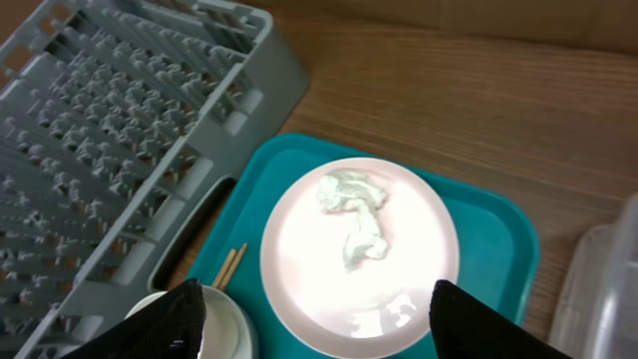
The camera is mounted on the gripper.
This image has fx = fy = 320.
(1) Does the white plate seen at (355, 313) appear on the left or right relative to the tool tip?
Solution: Right
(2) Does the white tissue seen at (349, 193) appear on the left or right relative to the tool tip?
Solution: Right
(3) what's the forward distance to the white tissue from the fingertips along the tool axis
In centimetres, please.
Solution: 22.2 centimeters
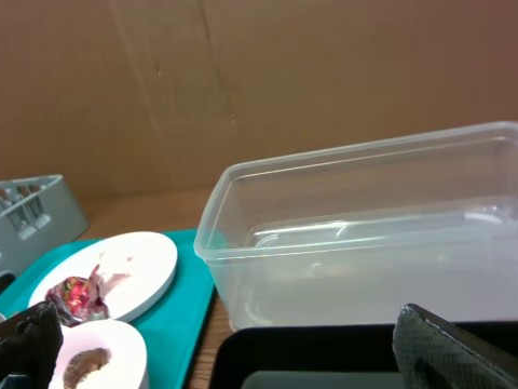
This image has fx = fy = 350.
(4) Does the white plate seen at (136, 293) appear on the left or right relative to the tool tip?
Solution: Left
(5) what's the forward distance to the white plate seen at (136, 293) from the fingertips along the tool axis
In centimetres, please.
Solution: 25.4 centimeters
